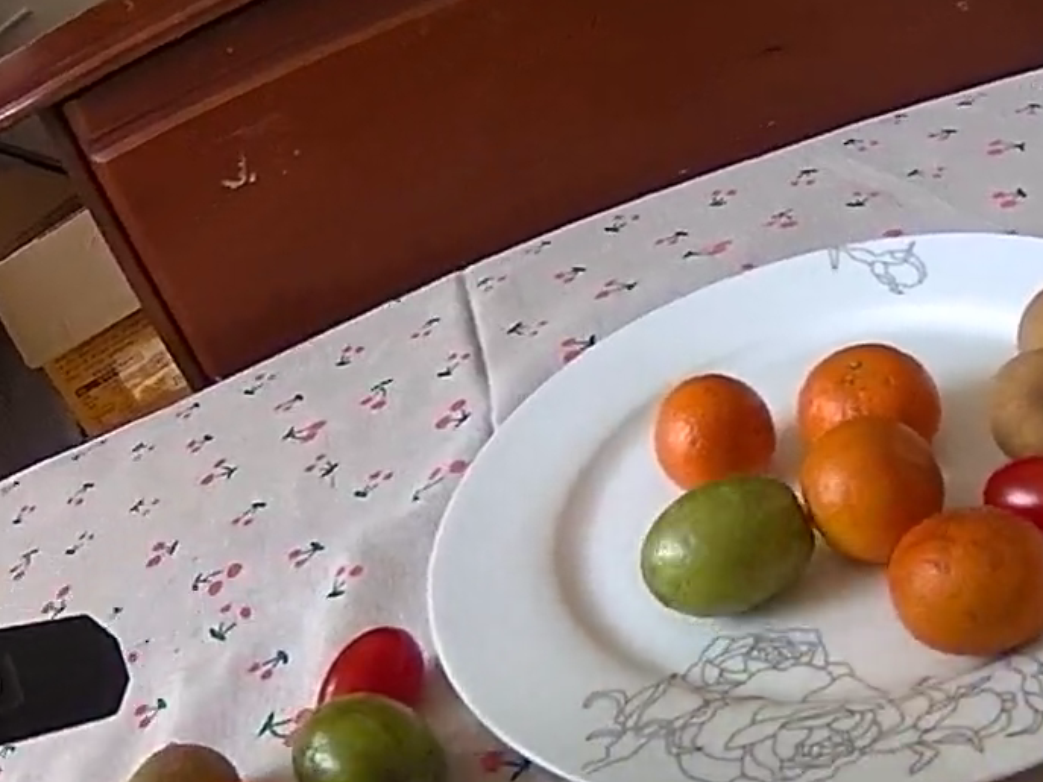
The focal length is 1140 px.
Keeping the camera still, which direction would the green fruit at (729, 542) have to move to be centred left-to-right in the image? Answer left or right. Left.
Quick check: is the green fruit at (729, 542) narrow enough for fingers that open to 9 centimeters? Yes.
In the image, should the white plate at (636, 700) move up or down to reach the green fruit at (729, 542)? Up.
